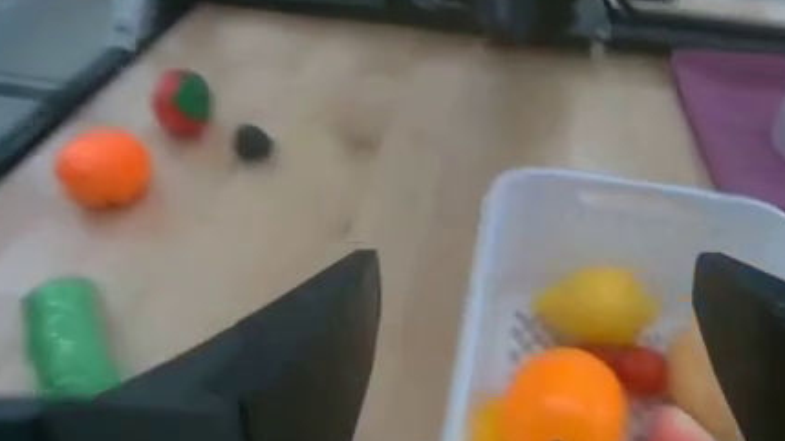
Q: Would shoving the orange toy fruit at pixel (564, 419) rightward bring it closer to the middle of the picture?
A: no
Q: Would the white perforated plastic basket at pixel (568, 220) be right of centre in a horizontally flipped copy of this image?
A: no
